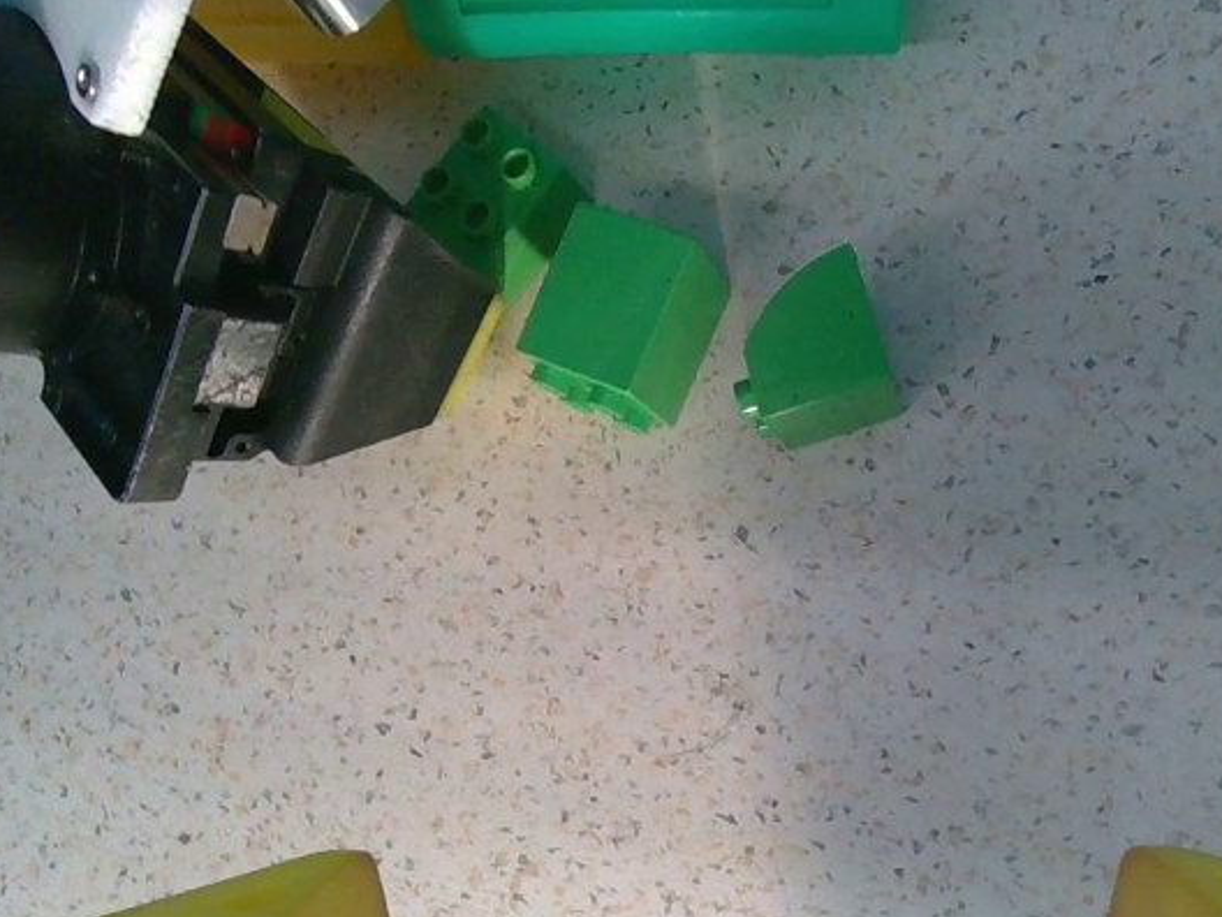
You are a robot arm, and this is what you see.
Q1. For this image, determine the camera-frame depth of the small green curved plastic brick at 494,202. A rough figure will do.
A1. I'd estimate 23 cm.

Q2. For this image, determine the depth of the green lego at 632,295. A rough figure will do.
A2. I'd estimate 20 cm.

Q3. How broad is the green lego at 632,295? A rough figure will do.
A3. Around 4 cm, I'd say.

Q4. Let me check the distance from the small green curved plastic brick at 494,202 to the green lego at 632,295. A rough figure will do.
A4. They're about 5 cm apart.

